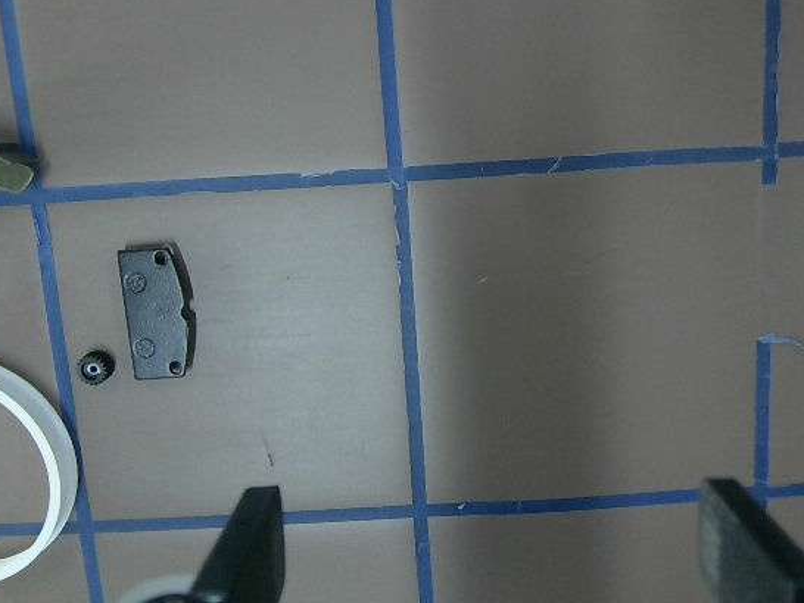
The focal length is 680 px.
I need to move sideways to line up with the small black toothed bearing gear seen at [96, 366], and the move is 24 cm to the left.
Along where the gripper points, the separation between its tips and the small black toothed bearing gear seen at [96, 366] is 30 cm.
